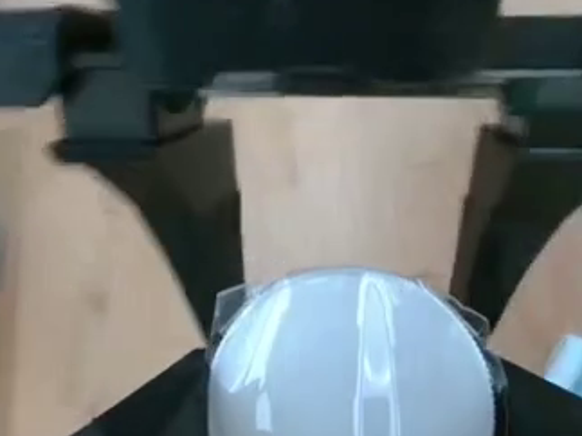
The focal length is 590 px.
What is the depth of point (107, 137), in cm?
12.8
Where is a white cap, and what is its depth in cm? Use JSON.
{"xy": [352, 418], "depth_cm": 8.8}
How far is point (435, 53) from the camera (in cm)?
6.7
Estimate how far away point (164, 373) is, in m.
0.095
